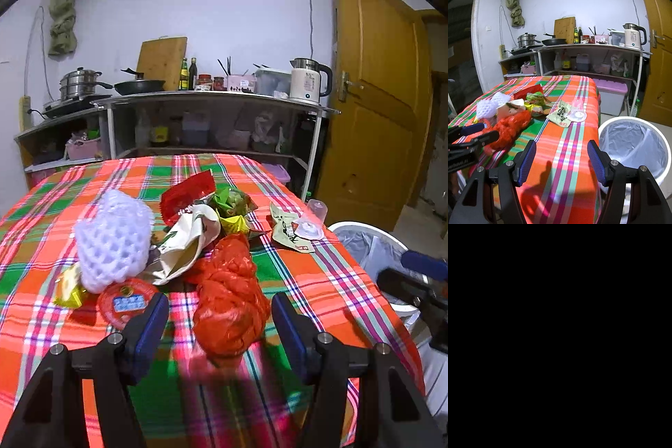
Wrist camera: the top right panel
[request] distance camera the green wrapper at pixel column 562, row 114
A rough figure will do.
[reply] Roughly 26 cm.
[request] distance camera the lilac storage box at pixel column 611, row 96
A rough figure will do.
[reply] Roughly 94 cm.
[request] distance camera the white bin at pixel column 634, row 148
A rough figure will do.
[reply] Roughly 31 cm.
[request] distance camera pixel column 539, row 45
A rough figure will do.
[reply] Roughly 120 cm.
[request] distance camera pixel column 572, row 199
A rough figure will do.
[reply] Roughly 11 cm.
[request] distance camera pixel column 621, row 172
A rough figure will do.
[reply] Roughly 6 cm.
